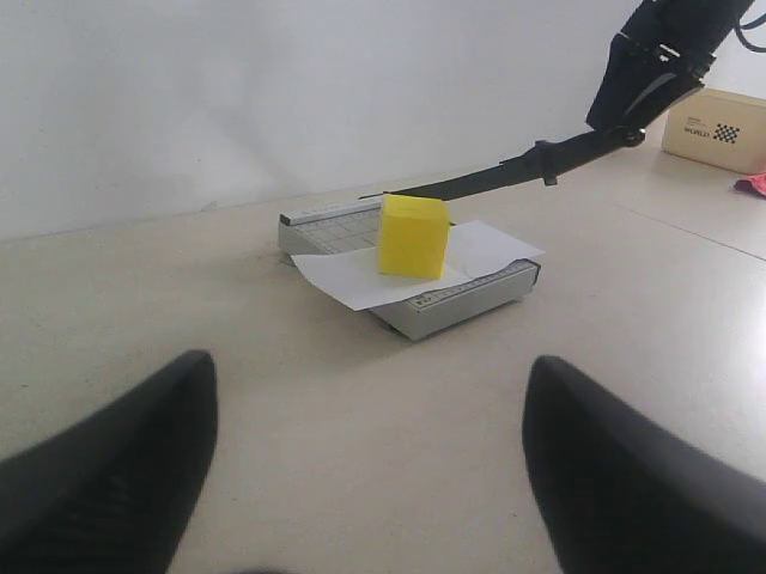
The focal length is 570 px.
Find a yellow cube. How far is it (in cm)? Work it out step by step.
Position in the image: (413, 221)
Opposite edges: (408, 275), (417, 197)
Size in the image = √((417 - 408)² + (275 - 197)²) = 79 px
True size ≈ 7.8 cm
Distance from the camera = focal length × true size / size in the image = 570 × 7.8 / 79 = 56.3 cm
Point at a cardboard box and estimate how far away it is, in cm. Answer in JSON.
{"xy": [716, 128], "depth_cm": 127.5}
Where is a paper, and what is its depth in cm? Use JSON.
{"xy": [480, 250], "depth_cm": 62.4}
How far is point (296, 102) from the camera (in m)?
0.748
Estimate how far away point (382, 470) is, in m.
0.382
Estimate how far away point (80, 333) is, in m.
0.481
